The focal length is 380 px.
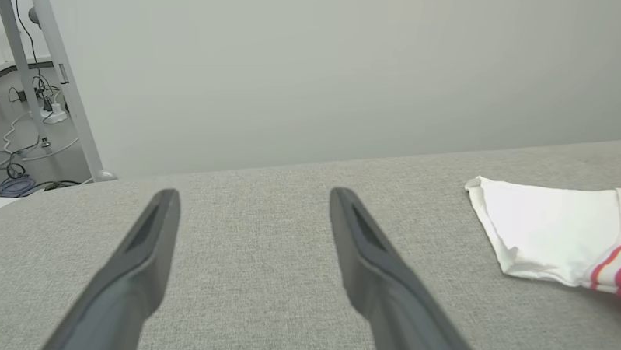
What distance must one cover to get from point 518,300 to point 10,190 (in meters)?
1.353

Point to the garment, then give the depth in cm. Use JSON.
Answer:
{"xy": [619, 250], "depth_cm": 29.1}

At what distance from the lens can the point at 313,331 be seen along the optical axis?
0.788 ft

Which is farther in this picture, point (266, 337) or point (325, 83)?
point (325, 83)

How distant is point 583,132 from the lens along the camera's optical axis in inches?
29.15

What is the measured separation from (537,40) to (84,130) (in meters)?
0.768

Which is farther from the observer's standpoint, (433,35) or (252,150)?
(252,150)

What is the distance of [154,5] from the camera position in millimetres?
545

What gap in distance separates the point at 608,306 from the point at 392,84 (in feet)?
1.505

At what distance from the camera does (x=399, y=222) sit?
33.5cm

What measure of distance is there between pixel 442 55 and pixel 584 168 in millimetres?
288

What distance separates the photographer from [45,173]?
1178 mm

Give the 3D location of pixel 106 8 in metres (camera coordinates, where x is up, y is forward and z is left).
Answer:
(0.260, 0.538, 0.314)

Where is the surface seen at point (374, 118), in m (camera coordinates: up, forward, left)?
(0.097, 0.683, -0.106)

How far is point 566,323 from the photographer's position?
0.251 m

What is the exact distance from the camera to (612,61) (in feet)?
2.230

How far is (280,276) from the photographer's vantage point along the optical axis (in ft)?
0.916

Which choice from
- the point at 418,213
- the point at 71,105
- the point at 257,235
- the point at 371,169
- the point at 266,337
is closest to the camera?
the point at 266,337
